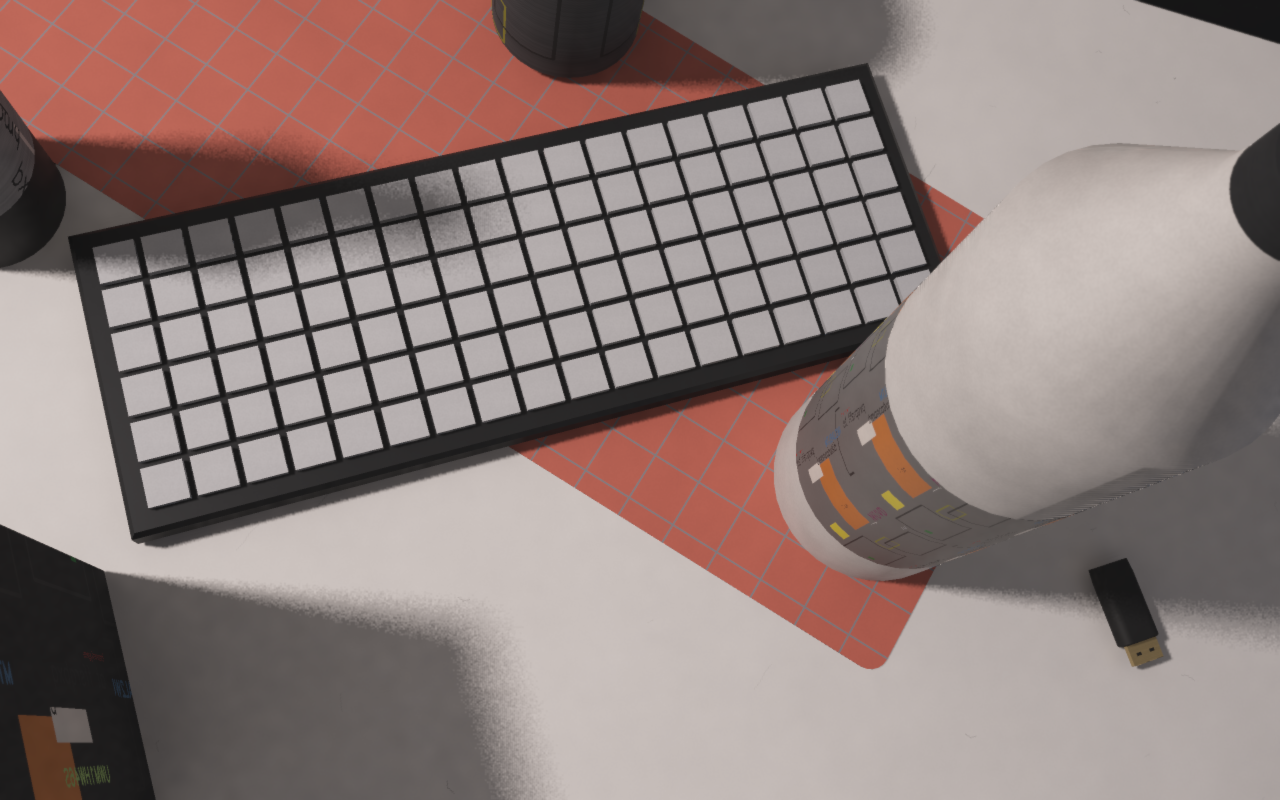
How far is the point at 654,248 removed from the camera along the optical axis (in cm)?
54.7

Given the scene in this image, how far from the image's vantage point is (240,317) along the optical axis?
513 millimetres

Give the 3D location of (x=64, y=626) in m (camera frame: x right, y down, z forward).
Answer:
(-0.194, 0.076, 0.425)

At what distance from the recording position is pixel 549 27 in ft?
1.749

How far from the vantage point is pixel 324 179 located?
1.807ft

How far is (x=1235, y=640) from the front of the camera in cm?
54.8

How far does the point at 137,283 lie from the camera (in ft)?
1.679

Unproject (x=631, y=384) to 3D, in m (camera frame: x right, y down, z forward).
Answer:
(-0.004, -0.006, 0.529)

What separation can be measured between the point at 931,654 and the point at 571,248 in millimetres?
229

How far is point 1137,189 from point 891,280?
268 millimetres

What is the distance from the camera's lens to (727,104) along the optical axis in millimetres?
569

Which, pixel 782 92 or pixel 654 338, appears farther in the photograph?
pixel 782 92

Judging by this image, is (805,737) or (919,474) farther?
(805,737)

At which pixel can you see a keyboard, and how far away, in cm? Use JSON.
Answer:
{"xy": [493, 295], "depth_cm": 53.2}

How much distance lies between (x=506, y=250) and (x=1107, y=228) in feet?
0.968

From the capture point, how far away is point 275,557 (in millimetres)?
508

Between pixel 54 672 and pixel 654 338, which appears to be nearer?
pixel 54 672

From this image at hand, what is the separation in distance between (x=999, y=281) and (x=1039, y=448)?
0.046m
